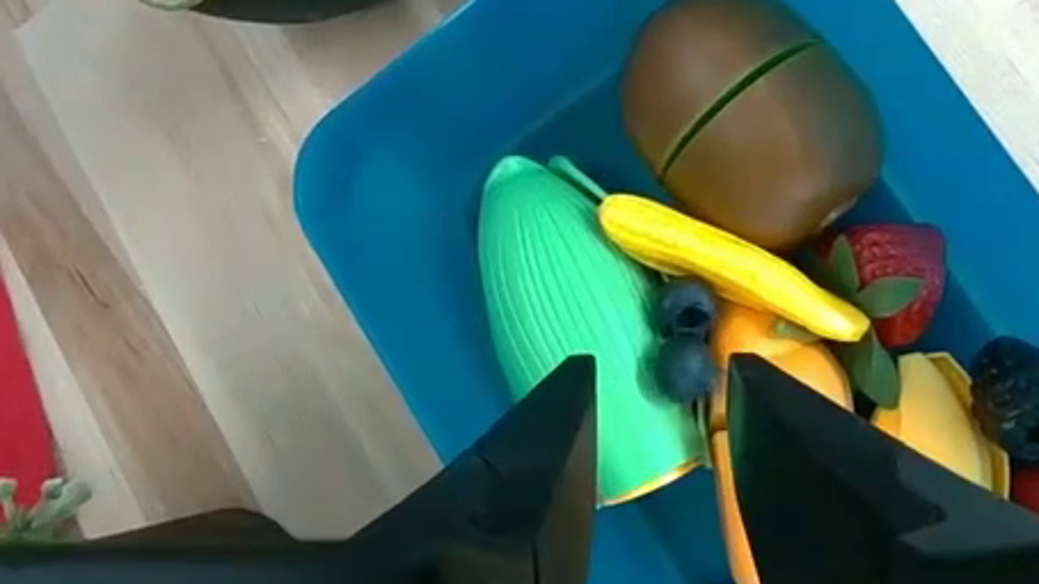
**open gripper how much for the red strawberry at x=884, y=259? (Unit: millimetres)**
About 25mm.

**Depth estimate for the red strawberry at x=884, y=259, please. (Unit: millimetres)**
About 171mm.

